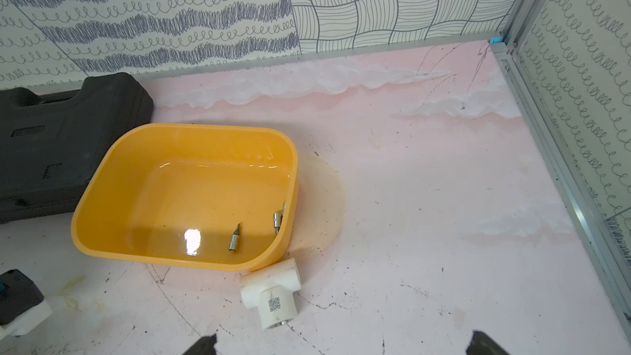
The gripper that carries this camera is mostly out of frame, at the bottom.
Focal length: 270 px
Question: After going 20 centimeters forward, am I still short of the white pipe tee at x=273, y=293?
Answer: No

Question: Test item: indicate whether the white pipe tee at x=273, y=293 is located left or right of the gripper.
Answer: Left

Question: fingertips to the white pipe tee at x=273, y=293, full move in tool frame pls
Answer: 6.9 centimeters left; 11.7 centimeters down; 14.0 centimeters forward

